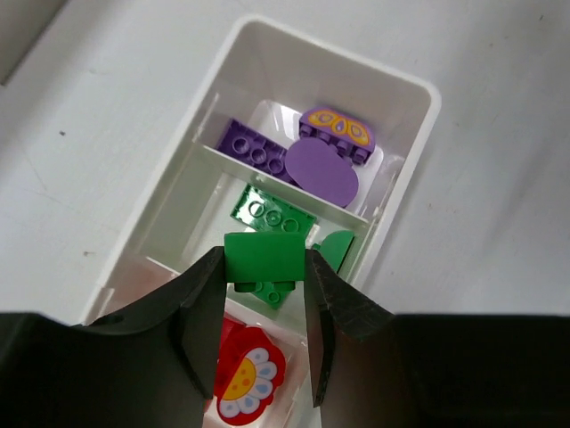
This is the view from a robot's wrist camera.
If a cursor that belongs on the small green brick at x=260, y=256 sat on the lego at x=353, y=140 instead, which way would it be off, right or left?

right

After a left-right flip of the picture, where would the purple brick at x=240, y=143 sit relative to the lego at x=353, y=140: left or right?

right

